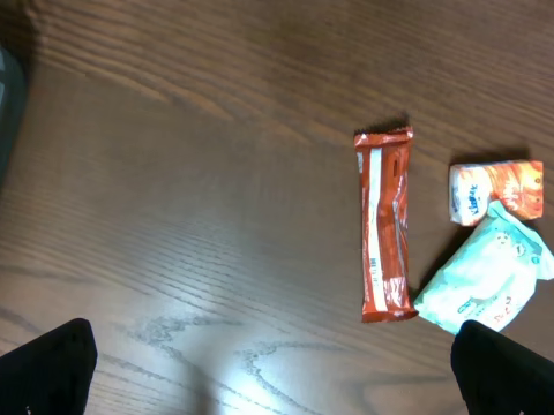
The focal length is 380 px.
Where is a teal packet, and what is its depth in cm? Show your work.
Position in the image: (479, 289)
Edges: (448, 331), (533, 230)
Size in the image = sqrt((533 - 448)^2 + (331 - 230)^2) = 132 px
Actual size ≈ 11.6 cm
Distance from the camera = focal length * actual size / size in the image = 380 * 11.6 / 132 = 33.4 cm
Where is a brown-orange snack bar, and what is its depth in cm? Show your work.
Position in the image: (383, 149)
Edges: (383, 133), (388, 321)
Size in the image = sqrt((388 - 383)^2 + (321 - 133)^2) = 188 px
Actual size ≈ 17.8 cm
Distance from the camera = focal length * actual size / size in the image = 380 * 17.8 / 188 = 36.0 cm
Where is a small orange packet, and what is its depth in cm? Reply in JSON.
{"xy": [507, 182], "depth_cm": 32.6}
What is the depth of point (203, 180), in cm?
35.1
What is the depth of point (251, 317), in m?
0.364
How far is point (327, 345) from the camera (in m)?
0.367
